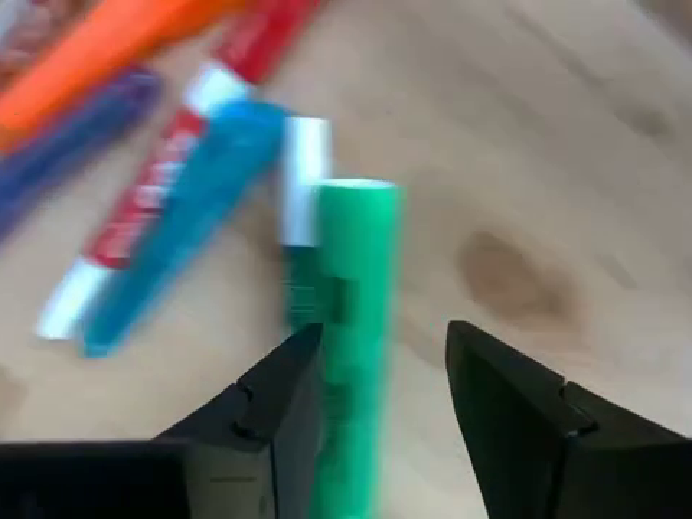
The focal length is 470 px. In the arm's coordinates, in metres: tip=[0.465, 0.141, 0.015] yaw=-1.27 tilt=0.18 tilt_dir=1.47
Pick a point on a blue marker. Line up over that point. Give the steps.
Blue marker: pixel (237, 152)
Spot straight below the gripper: (388, 331)
Gap right in the picture ≈ -0.038 m
Gap up in the picture ≈ 0.041 m
Picture right, in the arm's axes = (cos(yaw), sin(yaw)) = (cos(-1.27), sin(-1.27)) = (0.296, -0.955)
Picture up, in the arm's axes = (-sin(yaw), cos(yaw)) = (0.955, 0.296)
Move = gap right × picture right + gap up × picture up = -0.038 × (0.296, -0.955) + 0.041 × (0.955, 0.296) = (0.028, 0.048) m
Target = tip + move = (0.465, 0.141) + (0.028, 0.048) = (0.493, 0.189) m
Distance to move = √(0.028² + 0.048²) = 0.056 m
Lined up before moving (within 0.02 m)? 0.056 ≥ 0.02, so no
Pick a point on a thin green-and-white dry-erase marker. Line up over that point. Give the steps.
Thin green-and-white dry-erase marker: pixel (306, 157)
Spot straight below the gripper: (388, 331)
Gap right in the picture ≈ -0.021 m
Gap up in the picture ≈ 0.040 m
Picture right, in the arm's axes = (cos(yaw), sin(yaw)) = (cos(-1.27), sin(-1.27)) = (0.296, -0.955)
Picture up, in the arm's axes = (-sin(yaw), cos(yaw)) = (0.955, 0.296)
Move = gap right × picture right + gap up × picture up = -0.021 × (0.296, -0.955) + 0.040 × (0.955, 0.296) = (0.032, 0.032) m
Target = tip + move = (0.465, 0.141) + (0.032, 0.032) = (0.497, 0.173) m
Distance to move = √(0.032² + 0.032²) = 0.045 m
Lined up before moving (within 0.02 m)? 0.045 ≥ 0.02, so no
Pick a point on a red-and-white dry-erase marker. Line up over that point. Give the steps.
Red-and-white dry-erase marker: pixel (248, 52)
Spot straight below the gripper: (388, 331)
Gap right in the picture ≈ -0.034 m
Gap up in the picture ≈ 0.063 m
Picture right, in the arm's axes = (cos(yaw), sin(yaw)) = (cos(-1.27), sin(-1.27)) = (0.296, -0.955)
Picture up, in the arm's axes = (-sin(yaw), cos(yaw)) = (0.955, 0.296)
Move = gap right × picture right + gap up × picture up = -0.034 × (0.296, -0.955) + 0.063 × (0.955, 0.296) = (0.050, 0.051) m
Target = tip + move = (0.465, 0.141) + (0.050, 0.051) = (0.515, 0.192) m
Distance to move = √(0.050² + 0.051²) = 0.071 m
Lined up before moving (within 0.02 m)? 0.071 ≥ 0.02, so no
